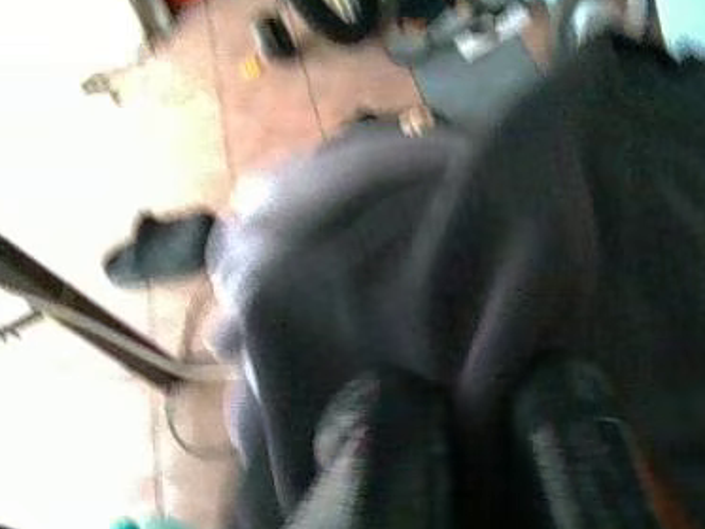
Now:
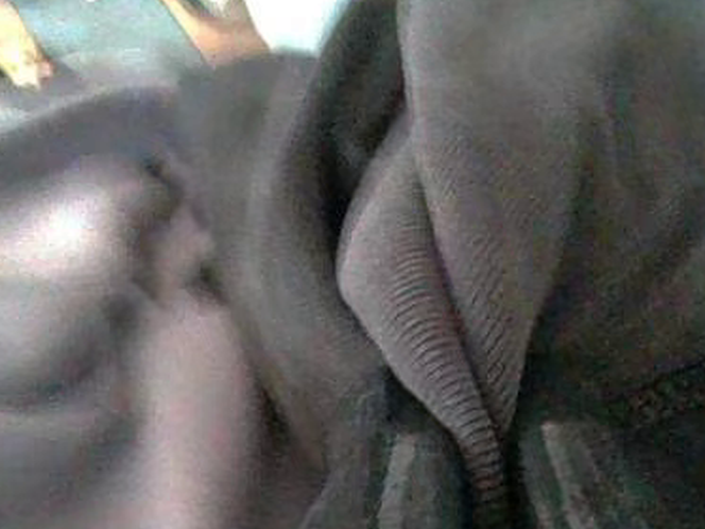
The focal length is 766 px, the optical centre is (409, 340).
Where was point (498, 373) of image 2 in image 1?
moved
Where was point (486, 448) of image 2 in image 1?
moved
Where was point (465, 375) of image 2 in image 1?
moved
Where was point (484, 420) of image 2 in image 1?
moved
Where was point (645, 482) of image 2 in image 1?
on the gripper
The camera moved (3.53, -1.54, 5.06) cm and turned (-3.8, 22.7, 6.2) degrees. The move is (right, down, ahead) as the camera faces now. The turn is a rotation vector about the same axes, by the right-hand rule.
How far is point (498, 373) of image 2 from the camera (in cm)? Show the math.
Same point in image 1: it moved, so can't triangulate
Estimated depth ≈ 7.9 cm
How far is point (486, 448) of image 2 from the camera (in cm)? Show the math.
Same point in image 1: it moved, so can't triangulate
Estimated depth ≈ 7.5 cm
